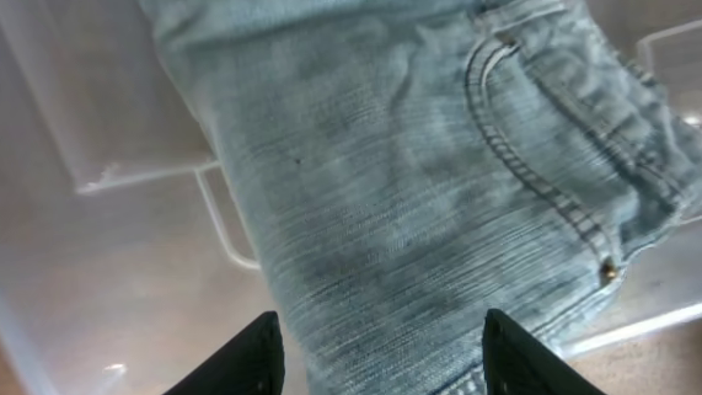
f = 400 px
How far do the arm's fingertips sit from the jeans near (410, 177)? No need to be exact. It's 5 centimeters.
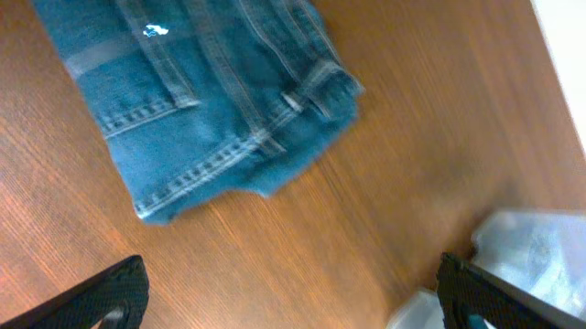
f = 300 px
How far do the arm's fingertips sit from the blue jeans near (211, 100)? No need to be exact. It's 15 centimeters.
